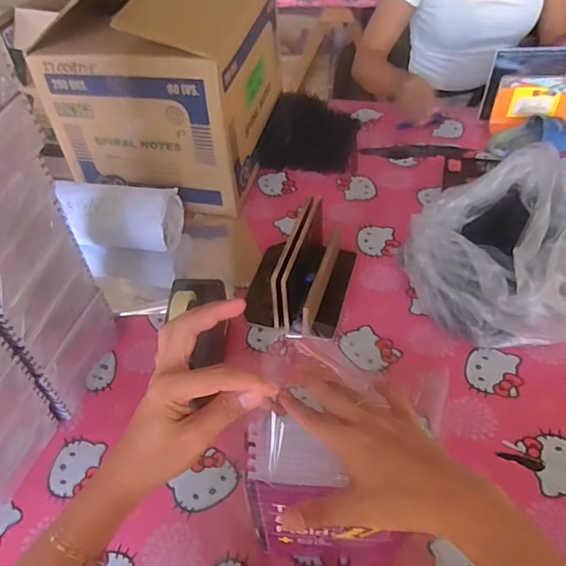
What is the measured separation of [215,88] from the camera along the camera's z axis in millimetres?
813

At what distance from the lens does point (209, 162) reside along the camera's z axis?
915 mm

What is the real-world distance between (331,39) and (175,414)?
2.625 meters

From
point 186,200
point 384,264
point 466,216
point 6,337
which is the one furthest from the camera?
point 186,200

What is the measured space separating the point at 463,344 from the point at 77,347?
0.558 meters

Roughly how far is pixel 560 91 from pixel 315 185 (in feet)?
1.782

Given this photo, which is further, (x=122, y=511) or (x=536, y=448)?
(x=536, y=448)

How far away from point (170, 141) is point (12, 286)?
0.446 m

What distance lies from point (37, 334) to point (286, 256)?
1.158 feet

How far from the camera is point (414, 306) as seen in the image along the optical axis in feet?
2.659

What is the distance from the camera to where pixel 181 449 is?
0.352m

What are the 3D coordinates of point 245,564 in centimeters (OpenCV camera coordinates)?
(-4.3, 32.3, 55.4)

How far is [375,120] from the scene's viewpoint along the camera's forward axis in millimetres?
1228

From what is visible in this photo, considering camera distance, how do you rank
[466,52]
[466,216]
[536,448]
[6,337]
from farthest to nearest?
1. [466,52]
2. [466,216]
3. [536,448]
4. [6,337]

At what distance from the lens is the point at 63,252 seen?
633 millimetres

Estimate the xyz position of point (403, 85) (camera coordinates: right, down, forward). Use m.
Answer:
(0.247, -0.406, 1.087)

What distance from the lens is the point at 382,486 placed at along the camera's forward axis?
0.348 m

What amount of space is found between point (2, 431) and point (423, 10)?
1271 mm

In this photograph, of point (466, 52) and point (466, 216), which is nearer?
point (466, 216)

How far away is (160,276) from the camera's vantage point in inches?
37.07

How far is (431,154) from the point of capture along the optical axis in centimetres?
111.4

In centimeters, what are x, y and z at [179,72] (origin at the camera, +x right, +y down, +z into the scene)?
(-16.6, -33.1, 81.1)
